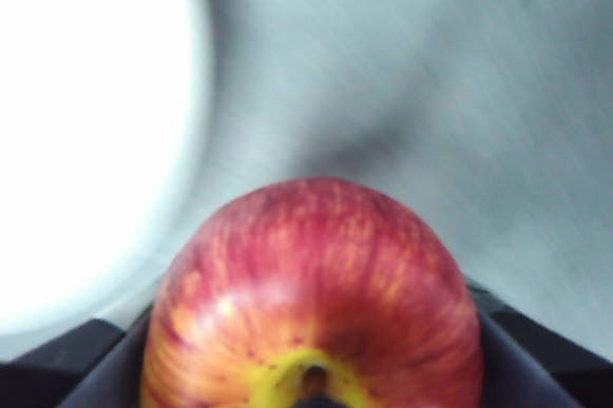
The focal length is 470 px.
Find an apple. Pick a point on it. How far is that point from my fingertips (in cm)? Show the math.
Where the fingertips would meet: pixel (311, 274), depth: about 13.4 cm
Apple: pixel (317, 271), depth: about 8.6 cm
Forward = object depth - fingertip depth = 8.6 - 13.4 = -4.8 cm
Right of the fingertips: about 0.1 cm
Down from the fingertips: about -1.0 cm
Straight-line distance = sqrt(forward^2 + right^2 + down^2) = sqrt((-4.8)^2 + 0.1^2 + (-1.0)^2) = 4.9 cm
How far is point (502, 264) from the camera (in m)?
0.173
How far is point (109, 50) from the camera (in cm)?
16.4
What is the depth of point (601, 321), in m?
0.172
